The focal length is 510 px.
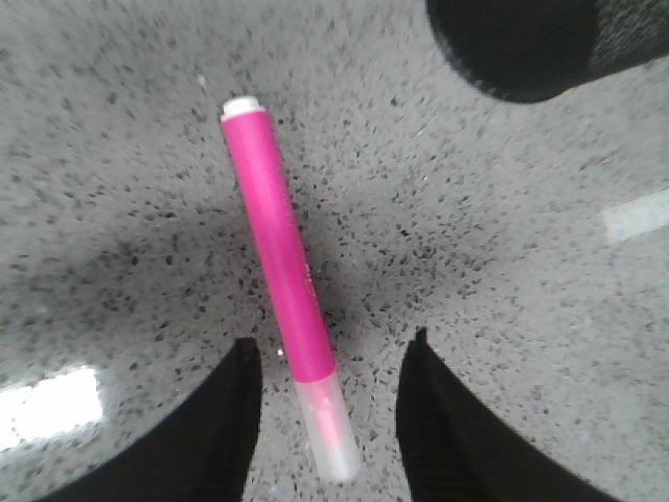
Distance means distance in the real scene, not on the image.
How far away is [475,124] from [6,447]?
191 millimetres

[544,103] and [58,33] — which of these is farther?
[544,103]

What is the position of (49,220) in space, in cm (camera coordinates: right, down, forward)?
(-8.7, -0.3, 15.8)

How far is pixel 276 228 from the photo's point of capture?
164 mm

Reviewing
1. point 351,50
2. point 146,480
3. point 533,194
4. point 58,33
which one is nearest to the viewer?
point 146,480

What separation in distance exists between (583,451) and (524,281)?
7.7 centimetres

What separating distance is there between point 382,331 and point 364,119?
0.08 m

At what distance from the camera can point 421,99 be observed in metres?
0.19

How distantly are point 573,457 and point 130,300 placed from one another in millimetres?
186

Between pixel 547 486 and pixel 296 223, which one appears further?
pixel 296 223

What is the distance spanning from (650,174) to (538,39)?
0.318 feet

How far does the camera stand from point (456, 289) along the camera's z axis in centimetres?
19.9

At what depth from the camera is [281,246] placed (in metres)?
0.17

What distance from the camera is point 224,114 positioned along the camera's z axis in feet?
0.57

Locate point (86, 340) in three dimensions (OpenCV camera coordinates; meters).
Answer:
(-0.077, 0.034, 0.161)

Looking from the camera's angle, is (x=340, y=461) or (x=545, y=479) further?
(x=340, y=461)

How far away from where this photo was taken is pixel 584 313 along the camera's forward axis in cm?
21.7

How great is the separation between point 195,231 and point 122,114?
0.04m

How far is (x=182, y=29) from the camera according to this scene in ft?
0.56

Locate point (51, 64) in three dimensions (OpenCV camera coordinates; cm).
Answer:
(-8.6, -5.0, 15.8)

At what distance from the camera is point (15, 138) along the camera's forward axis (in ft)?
0.51

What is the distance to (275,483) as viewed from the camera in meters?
0.18

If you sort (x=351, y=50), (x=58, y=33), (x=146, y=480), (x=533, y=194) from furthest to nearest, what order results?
1. (x=533, y=194)
2. (x=351, y=50)
3. (x=58, y=33)
4. (x=146, y=480)
